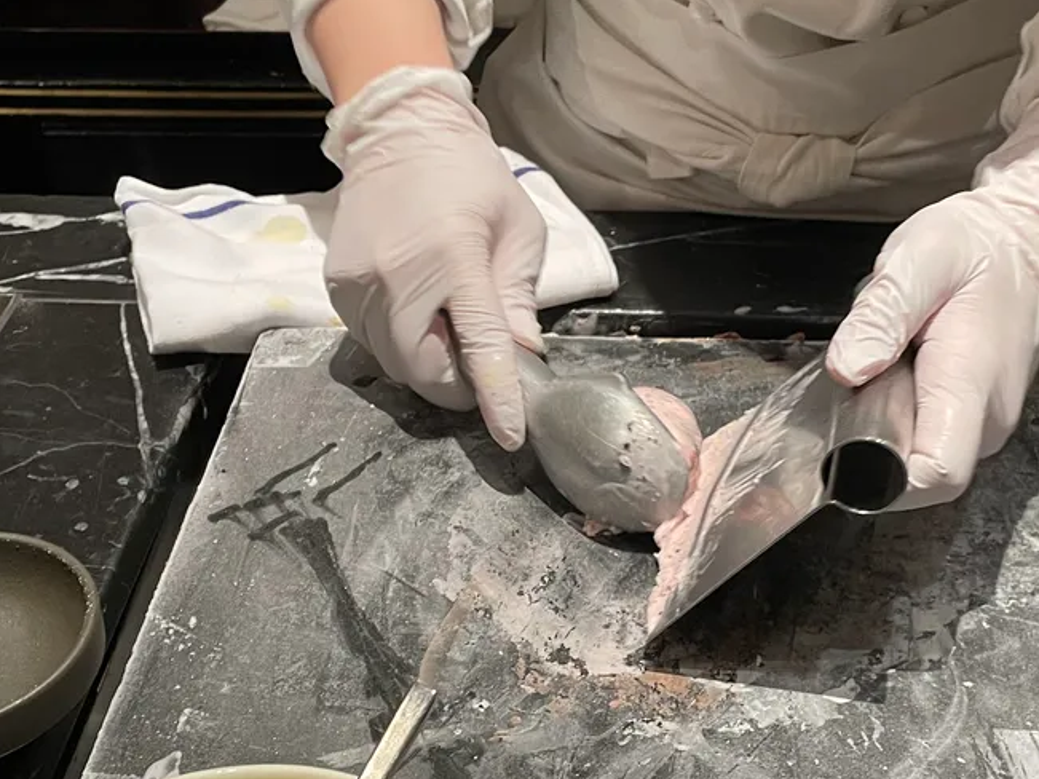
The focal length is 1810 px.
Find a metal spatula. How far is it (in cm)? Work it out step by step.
Location: (797, 474)
Endpoints: (647, 632), (913, 372)
Size in pixels = √((913 - 647)² + (632 - 372)²) = 372 px
Physical size ≈ 13.5 cm
Distance from the camera = focal length · physical size / size in pixels = 1810 · 13.5 / 372 = 65.7 cm
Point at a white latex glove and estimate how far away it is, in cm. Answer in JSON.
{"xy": [991, 286], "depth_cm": 71.4}
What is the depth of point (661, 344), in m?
0.793
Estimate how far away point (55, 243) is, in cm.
85.5
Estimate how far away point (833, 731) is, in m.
0.625
